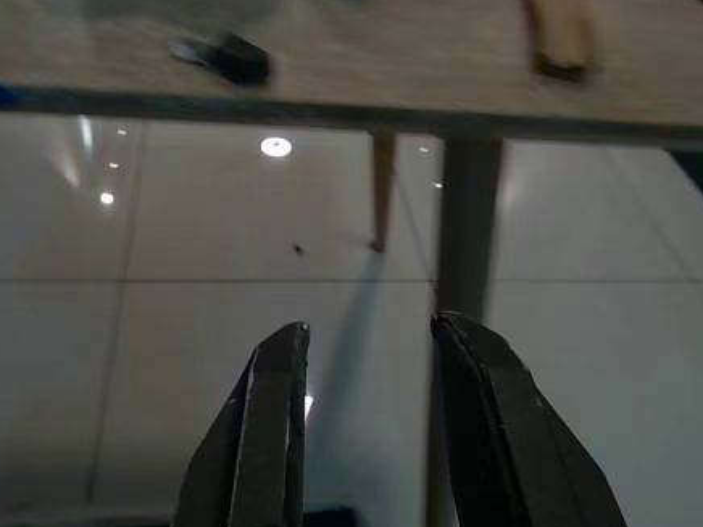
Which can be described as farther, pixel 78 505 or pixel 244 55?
pixel 78 505

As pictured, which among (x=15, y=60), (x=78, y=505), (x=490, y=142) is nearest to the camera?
(x=15, y=60)

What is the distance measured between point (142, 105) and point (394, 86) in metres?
0.108

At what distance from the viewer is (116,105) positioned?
0.268 meters

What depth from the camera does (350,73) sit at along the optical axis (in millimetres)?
286

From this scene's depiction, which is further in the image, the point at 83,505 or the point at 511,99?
the point at 83,505

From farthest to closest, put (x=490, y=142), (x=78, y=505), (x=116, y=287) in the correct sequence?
1. (x=116, y=287)
2. (x=78, y=505)
3. (x=490, y=142)

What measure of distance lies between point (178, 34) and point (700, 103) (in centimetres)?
24.1

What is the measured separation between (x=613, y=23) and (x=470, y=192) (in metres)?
0.142

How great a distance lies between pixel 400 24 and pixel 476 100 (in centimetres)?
6.8

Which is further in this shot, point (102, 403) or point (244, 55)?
point (102, 403)

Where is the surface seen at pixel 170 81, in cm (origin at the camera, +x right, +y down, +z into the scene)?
(-7.6, -7.6, 26.9)

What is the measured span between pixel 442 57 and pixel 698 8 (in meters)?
0.191

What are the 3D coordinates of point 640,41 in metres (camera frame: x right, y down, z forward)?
(0.151, -0.117, 0.348)

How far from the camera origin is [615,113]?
29.7 cm

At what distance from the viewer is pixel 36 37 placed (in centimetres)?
27.4

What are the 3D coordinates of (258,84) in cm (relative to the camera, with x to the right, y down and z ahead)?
(-4.0, -7.6, 27.7)

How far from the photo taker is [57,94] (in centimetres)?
26.1

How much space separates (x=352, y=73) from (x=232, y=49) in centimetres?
5.2

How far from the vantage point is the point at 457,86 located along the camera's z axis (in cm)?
29.2

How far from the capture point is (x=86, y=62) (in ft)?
0.876

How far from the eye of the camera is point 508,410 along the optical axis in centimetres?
8.2

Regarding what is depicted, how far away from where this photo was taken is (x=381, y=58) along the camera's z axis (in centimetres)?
29.9
